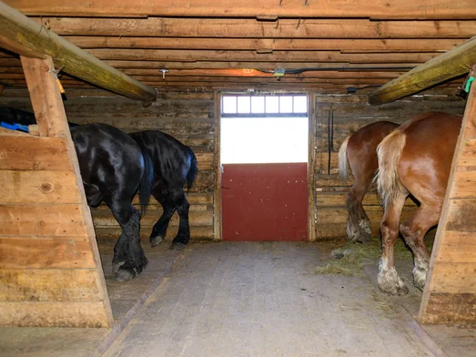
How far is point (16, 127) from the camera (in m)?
3.89
